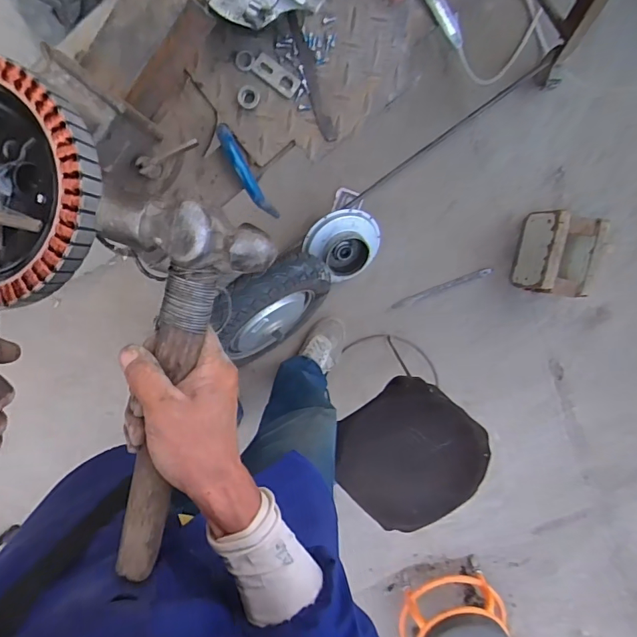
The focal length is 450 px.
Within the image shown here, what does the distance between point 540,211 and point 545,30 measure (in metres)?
0.470

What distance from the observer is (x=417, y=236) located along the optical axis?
1353mm

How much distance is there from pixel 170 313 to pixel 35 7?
4.299 ft

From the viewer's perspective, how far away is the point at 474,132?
1.272 m

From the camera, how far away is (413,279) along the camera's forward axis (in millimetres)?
1404

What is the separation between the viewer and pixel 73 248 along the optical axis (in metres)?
0.357

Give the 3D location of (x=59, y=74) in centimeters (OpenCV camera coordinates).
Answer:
(-25.1, -23.6, 43.9)

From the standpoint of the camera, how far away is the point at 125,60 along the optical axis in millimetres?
448

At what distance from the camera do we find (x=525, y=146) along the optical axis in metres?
1.322

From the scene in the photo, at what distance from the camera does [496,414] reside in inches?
69.87

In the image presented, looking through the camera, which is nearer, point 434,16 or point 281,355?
point 434,16

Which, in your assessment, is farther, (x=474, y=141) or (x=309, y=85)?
(x=474, y=141)

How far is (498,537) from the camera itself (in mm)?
1791

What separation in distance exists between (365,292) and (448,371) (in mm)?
470

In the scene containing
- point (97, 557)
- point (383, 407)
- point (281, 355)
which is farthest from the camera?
point (281, 355)

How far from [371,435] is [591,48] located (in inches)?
45.46

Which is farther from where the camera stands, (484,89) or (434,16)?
(484,89)

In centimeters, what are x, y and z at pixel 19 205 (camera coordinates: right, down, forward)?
(-24.7, -9.3, 37.3)

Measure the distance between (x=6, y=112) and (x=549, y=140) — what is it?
1.407 metres

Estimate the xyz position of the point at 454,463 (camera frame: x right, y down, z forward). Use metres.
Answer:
(0.307, 0.329, 1.021)

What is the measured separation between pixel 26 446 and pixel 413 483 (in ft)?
4.339

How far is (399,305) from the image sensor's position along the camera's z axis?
1419 mm

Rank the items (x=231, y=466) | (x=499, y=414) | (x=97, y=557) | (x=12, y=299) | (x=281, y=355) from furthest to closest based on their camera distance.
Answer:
1. (x=499, y=414)
2. (x=281, y=355)
3. (x=97, y=557)
4. (x=12, y=299)
5. (x=231, y=466)
